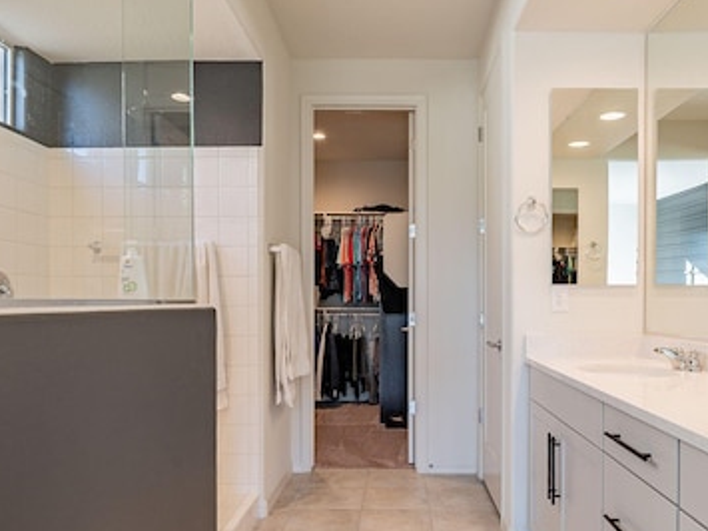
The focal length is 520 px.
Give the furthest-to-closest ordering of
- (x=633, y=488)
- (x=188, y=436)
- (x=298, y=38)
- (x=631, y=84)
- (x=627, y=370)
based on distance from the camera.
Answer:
(x=298, y=38) → (x=631, y=84) → (x=627, y=370) → (x=188, y=436) → (x=633, y=488)

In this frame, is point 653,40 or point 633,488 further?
point 653,40

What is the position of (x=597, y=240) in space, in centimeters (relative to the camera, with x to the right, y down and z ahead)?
(110, -10, 237)

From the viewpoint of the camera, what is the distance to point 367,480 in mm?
3162

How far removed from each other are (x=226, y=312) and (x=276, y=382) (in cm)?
49

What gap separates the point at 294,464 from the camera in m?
3.29

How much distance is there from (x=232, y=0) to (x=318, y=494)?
2509 millimetres

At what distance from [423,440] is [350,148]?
10.4 ft

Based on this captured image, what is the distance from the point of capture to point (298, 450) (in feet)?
10.8

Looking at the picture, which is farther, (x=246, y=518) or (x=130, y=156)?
(x=246, y=518)

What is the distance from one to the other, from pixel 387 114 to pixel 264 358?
2593mm

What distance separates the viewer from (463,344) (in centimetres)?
331

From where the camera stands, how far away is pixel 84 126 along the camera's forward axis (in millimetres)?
1997

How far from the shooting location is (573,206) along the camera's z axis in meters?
2.39

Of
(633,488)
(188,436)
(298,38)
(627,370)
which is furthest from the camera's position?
(298,38)

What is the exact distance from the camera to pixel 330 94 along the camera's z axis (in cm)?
340

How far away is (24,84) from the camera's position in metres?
1.93

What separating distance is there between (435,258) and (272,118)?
130 centimetres

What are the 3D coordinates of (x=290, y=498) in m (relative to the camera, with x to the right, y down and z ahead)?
(-0.36, 1.33, 2.87)

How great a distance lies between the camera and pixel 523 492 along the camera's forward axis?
89.5 inches

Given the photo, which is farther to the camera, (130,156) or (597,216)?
(597,216)

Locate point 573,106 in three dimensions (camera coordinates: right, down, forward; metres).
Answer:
(1.00, -0.71, 2.43)

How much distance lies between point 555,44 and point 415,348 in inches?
72.5
